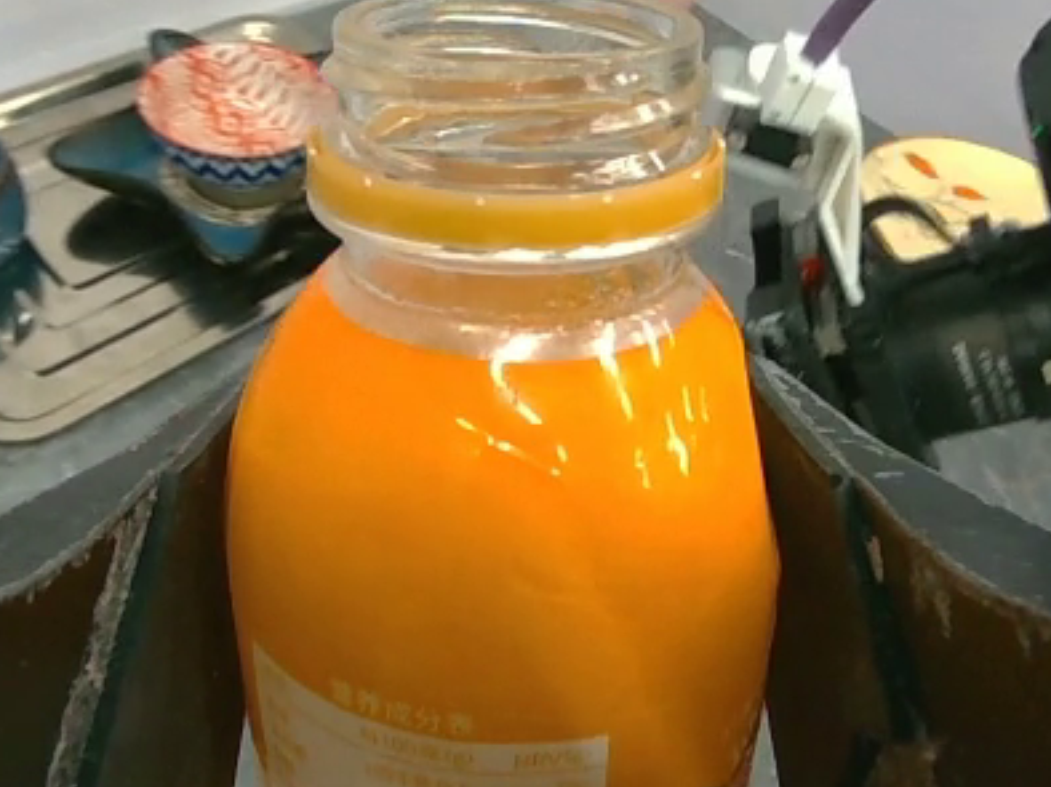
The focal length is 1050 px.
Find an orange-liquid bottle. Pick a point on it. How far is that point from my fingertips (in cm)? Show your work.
Where the fingertips would meet: pixel (513, 388), depth ≈ 14.9 cm
Orange-liquid bottle: pixel (500, 545), depth ≈ 8.9 cm
Forward = object depth - fingertip depth = 8.9 - 14.9 = -6.0 cm
Right of the fingertips ≈ 0.0 cm
Down from the fingertips ≈ 0.6 cm
Total distance = √(forward² + right² + down²) = √((-6.0)² + 0.0² + 0.6²) = 6.0 cm
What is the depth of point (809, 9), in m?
0.91
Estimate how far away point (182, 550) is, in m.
0.10
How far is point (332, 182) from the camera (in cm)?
9.6
